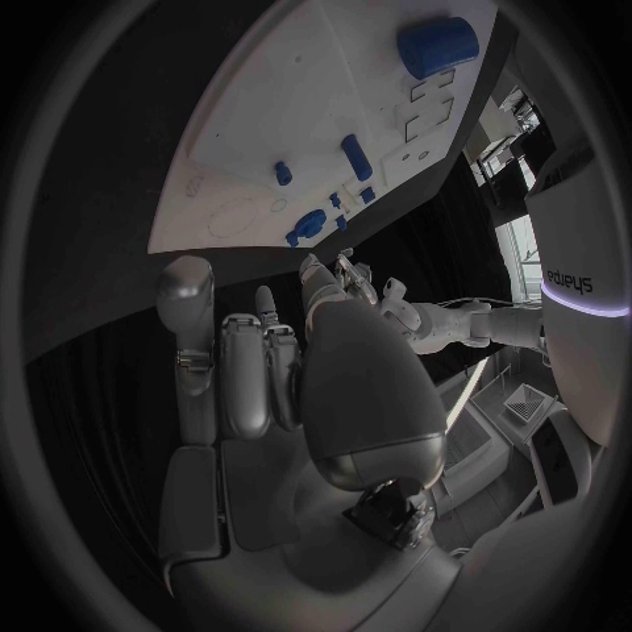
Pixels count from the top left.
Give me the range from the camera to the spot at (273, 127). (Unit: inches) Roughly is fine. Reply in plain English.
The camera sees the spot at (273, 127) at a depth of 4 inches.

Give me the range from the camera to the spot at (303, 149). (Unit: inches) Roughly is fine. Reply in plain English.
The camera sees the spot at (303, 149) at a depth of 5 inches.

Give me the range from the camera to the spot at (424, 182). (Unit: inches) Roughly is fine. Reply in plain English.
The camera sees the spot at (424, 182) at a depth of 15 inches.

